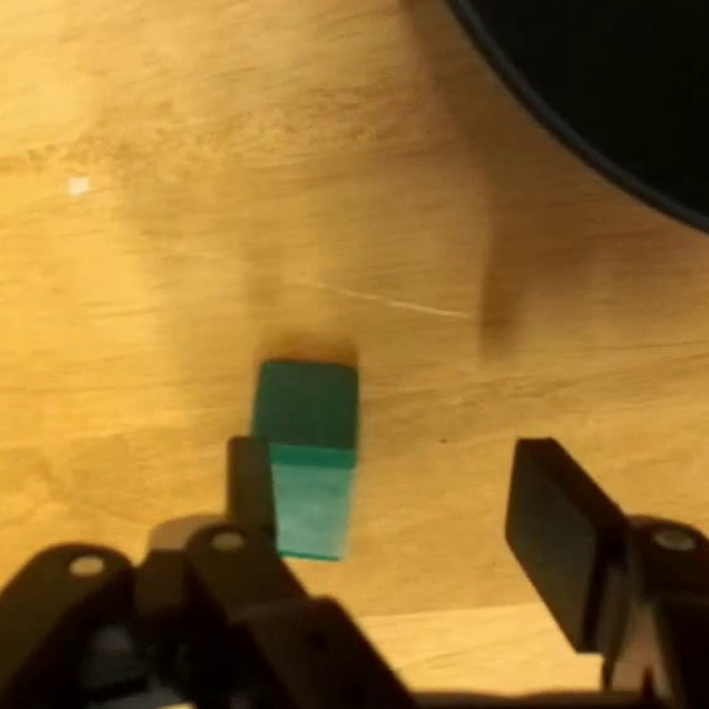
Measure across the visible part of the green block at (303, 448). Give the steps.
Physical size ≈ 4.6 cm
Opposite edges: (296, 555), (309, 363)
Size in pixels = sqrt((309 - 296)^2 + (555 - 363)^2) = 192 px
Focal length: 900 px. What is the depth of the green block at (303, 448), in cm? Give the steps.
Depth = focal length * physical size / size in pixels = 900 * 4.6 / 192 = 21.6 cm
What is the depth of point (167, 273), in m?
0.211
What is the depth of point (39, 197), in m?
0.205
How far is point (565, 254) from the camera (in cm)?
19.6
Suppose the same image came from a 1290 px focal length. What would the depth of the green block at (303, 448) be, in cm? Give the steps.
Depth = focal length * physical size / size in pixels = 1290 * 4.6 / 192 = 30.9 cm
